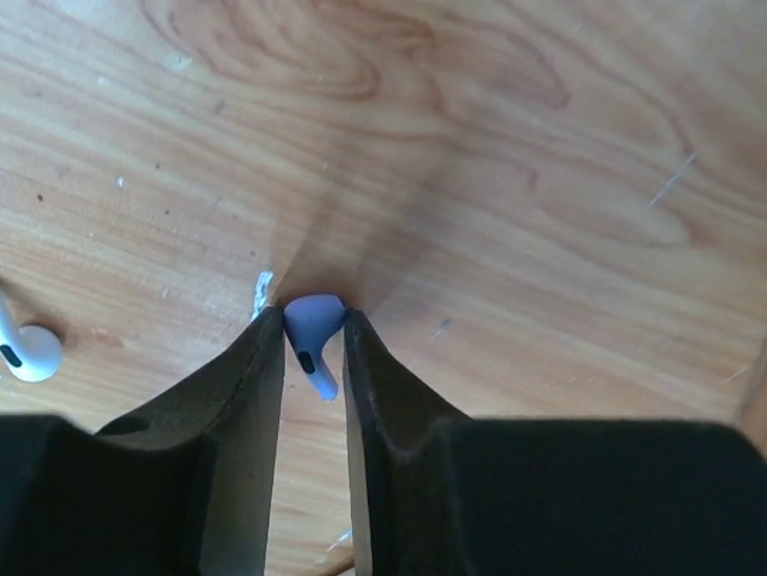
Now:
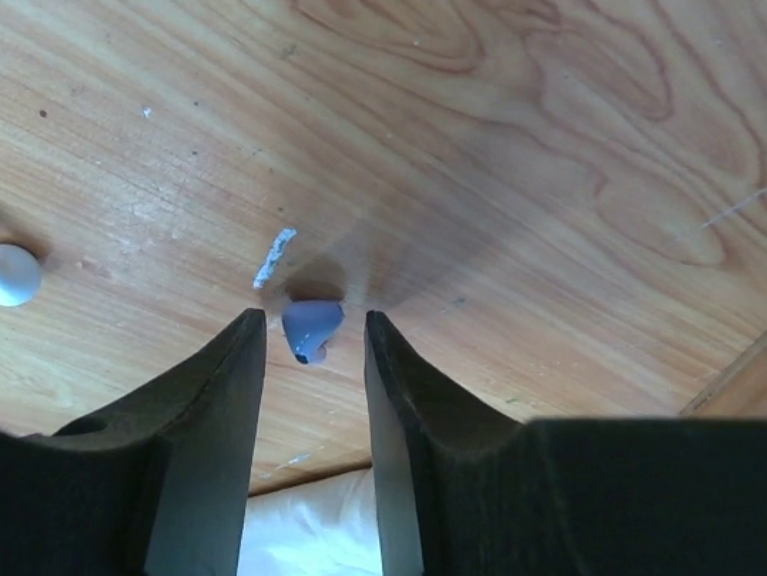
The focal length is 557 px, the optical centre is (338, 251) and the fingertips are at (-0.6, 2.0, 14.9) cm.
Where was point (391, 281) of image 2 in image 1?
[373, 311]
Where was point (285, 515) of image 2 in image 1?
out of view
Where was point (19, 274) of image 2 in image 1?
[41, 349]
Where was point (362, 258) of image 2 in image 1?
[340, 291]
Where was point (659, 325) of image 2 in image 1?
[658, 320]
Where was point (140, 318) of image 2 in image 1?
[155, 385]
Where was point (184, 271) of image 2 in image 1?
[184, 330]
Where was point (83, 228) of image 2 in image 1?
[91, 300]
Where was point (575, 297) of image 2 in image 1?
[559, 301]
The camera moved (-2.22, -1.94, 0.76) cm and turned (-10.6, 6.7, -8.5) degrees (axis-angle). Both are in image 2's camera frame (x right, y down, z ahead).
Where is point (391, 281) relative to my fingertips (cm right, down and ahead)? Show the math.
Match in image 1: (373, 311)
Lens distortion: small
Without the rotation = (373, 311) rotated by (10.6, -6.7, 8.5) degrees = (306, 208)
Parallax in x = 306 - 391 = -85 px
Pixels from centre = 306 - 338 = -32 px
Depth = (focal length * move right - pixels from centre * move ahead) / parallax = (557 * (-2.22) - (-32) * 0.76) / (-85) = (-1236.54 - (-24.32)) / (-85) = -1212.22 / (-85) = 14.3 cm
Right of the camera = (x - centre x) * depth / focal length = (391 - 338) * 14.3 / 557 = 1.4 cm
Down from the camera = (y - centre y) * depth / focal length = (281 - 251) * 14.3 / 557 = 0.8 cm
From the fingertips = (right, down, depth) - fingertips = (1.4, 0.8, 14.3) - (-0.6, 2.0, 14.9) = (2.0, -1.2, -0.6) cm
Would closing now pinch that exact spot? maybe
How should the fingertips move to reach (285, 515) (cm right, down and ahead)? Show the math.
Match in image 1: out of view, so can't triangulate
Estimated depth ≈ 25.7 cm
Right of the camera = (x - centre x) * depth / focal length = (285 - 338) * 25.7 / 557 = -2.4 cm
Down from the camera = (y - centre y) * depth / focal length = (515 - 251) * 25.7 / 557 = 12.2 cm
From the fingertips = (right, down, depth) - fingertips = (-2.4, 12.2, 25.7) - (-0.6, 2.0, 14.9) = (-1.8, 10.2, 10.8) cm
Would closing now pinch that exact spot? no
